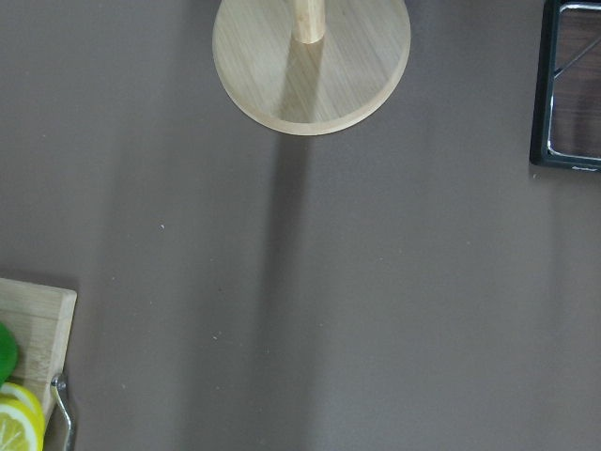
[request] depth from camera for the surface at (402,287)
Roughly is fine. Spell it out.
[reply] thirty-one centimetres
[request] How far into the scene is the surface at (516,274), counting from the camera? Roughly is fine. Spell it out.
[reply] thirty-one centimetres
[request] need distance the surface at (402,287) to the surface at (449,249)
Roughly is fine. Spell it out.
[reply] four centimetres
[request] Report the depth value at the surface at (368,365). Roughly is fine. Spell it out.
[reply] thirty-one centimetres
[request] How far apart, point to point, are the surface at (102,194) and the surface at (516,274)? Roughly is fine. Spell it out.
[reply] thirty-one centimetres
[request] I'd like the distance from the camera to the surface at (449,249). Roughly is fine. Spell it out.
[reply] thirty-one centimetres
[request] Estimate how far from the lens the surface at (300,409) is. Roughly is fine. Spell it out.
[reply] thirty-one centimetres
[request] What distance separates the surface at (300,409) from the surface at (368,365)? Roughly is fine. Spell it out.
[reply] six centimetres
